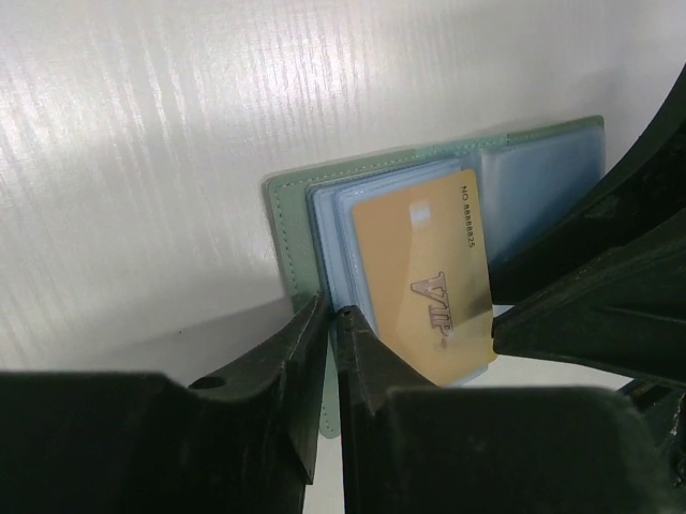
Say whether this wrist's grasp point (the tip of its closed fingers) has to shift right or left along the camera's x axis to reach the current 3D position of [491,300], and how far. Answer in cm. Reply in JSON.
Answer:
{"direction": "right", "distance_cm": 6.8}

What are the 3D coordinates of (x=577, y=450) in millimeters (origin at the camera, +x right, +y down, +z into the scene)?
(17, 14, 31)

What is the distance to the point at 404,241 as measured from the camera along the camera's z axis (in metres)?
0.153

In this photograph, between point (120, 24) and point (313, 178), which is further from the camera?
point (313, 178)

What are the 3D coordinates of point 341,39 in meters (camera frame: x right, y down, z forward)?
(-0.001, -0.075, 0.141)

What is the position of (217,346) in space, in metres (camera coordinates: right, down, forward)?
(-0.044, 0.029, 0.142)

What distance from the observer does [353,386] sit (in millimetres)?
78

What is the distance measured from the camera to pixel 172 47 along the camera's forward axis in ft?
0.392

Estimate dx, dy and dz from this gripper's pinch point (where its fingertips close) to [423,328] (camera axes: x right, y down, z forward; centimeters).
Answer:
(3.7, 0.7, 1.5)

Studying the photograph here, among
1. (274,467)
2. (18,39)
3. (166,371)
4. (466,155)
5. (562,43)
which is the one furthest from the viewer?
(562,43)

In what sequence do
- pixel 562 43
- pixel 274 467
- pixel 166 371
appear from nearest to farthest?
pixel 274 467 < pixel 166 371 < pixel 562 43

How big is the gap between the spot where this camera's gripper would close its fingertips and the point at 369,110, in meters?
0.075

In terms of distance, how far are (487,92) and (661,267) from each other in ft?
0.306

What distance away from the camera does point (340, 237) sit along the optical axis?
145 mm

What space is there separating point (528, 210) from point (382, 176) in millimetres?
74

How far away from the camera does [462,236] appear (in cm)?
16.4

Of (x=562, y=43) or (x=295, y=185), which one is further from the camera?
(x=562, y=43)

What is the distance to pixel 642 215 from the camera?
156mm

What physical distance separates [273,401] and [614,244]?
0.500ft

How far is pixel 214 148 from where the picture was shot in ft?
0.426

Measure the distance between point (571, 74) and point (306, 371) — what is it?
0.183 meters

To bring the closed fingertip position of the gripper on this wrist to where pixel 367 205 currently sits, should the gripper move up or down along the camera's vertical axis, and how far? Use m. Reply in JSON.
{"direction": "up", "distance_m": 0.038}

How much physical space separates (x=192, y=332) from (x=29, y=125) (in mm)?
73

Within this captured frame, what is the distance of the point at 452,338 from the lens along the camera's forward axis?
17.1 cm

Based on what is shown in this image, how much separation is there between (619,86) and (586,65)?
0.027 metres

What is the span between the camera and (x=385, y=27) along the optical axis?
147mm
